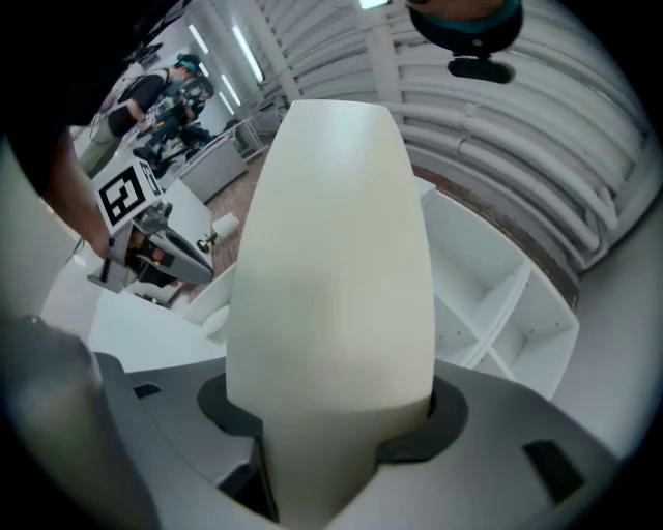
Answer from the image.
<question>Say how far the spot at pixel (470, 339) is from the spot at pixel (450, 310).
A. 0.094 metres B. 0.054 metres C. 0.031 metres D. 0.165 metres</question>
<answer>A</answer>
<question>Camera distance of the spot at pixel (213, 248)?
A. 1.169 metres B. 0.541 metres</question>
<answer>A</answer>
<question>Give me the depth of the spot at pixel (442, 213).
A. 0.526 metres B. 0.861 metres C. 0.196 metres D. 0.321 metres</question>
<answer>A</answer>
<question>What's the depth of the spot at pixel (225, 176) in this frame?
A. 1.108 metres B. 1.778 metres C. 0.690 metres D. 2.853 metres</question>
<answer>B</answer>
